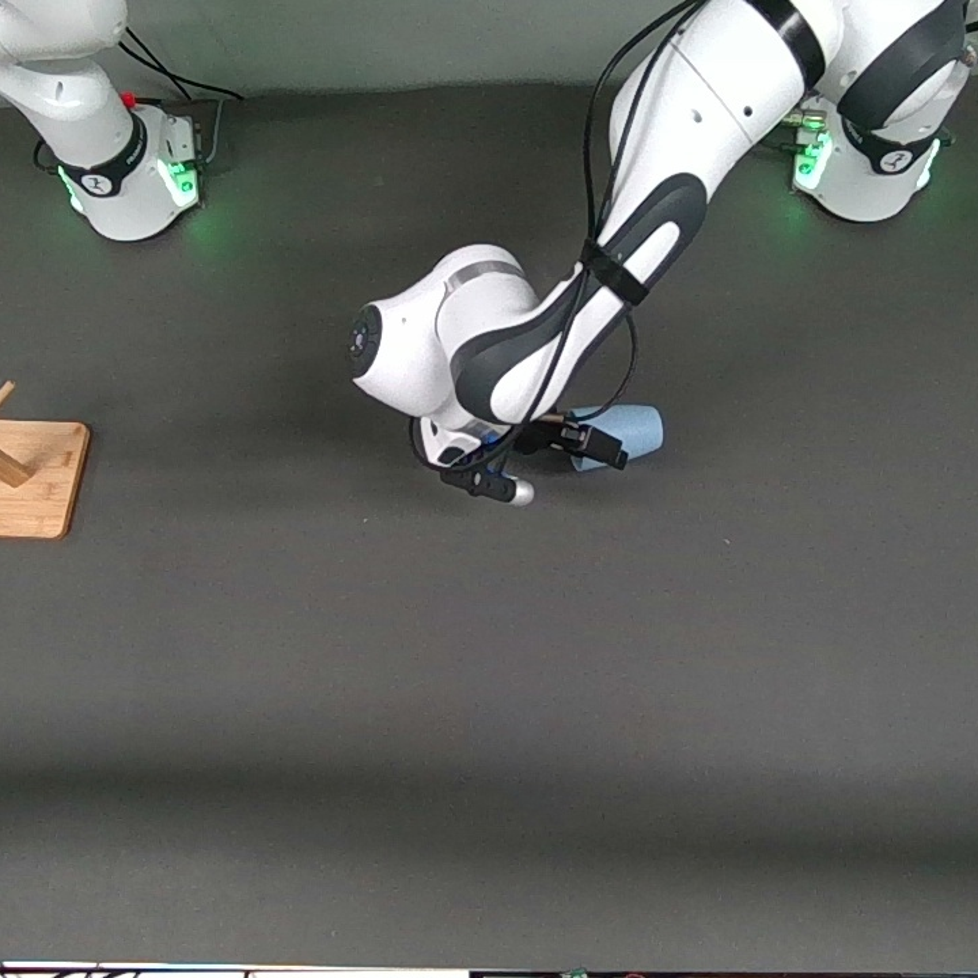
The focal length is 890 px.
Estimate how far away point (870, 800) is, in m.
0.97
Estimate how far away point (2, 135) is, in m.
1.35
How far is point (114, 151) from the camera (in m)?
1.13
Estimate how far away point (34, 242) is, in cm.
127.2
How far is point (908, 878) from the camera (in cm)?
93.6
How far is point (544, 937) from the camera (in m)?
0.94
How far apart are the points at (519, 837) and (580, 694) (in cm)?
17.0
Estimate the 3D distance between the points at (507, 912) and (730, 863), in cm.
24.5
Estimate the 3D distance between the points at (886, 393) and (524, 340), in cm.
64.9
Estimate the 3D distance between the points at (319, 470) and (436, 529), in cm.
17.0
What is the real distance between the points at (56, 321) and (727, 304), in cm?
91.9
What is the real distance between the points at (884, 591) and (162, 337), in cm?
98.2
